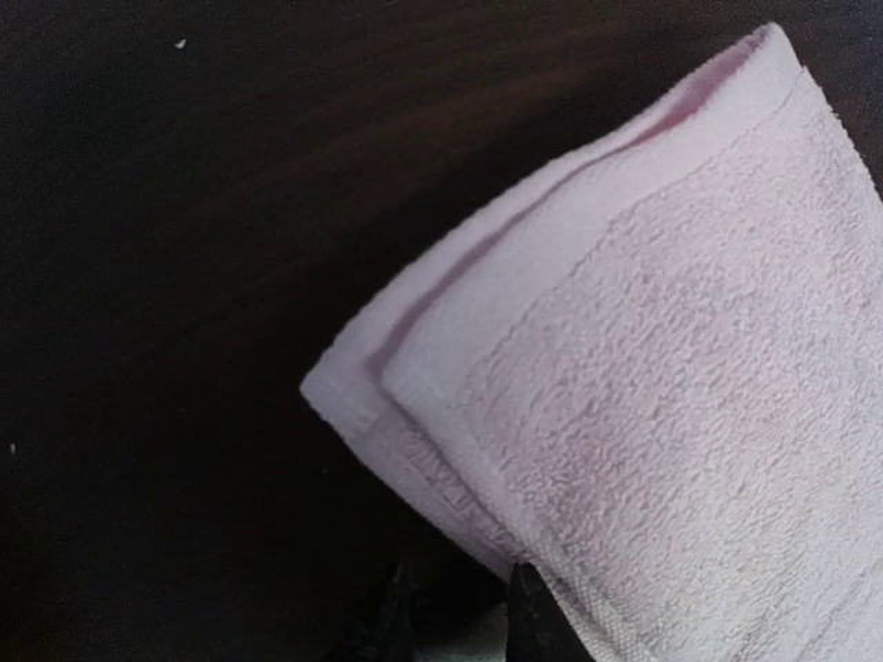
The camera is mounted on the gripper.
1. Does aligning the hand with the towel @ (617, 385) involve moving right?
yes
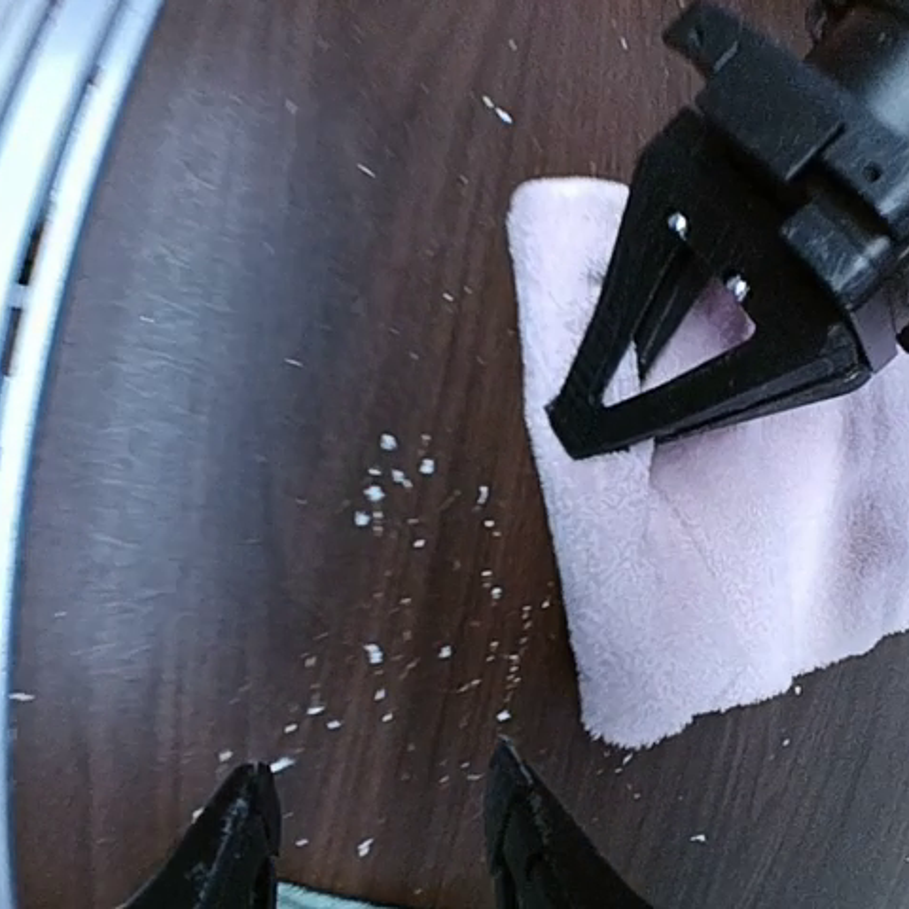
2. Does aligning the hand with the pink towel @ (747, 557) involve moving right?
yes
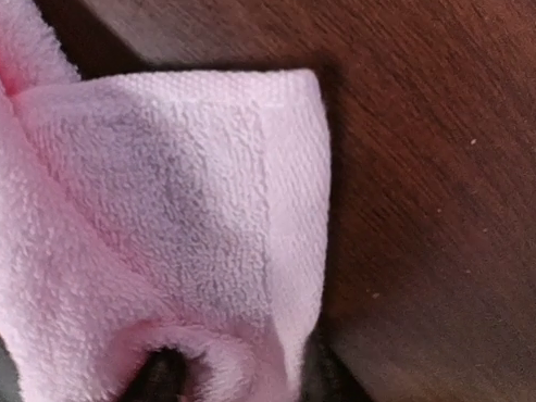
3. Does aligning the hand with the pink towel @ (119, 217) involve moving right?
no
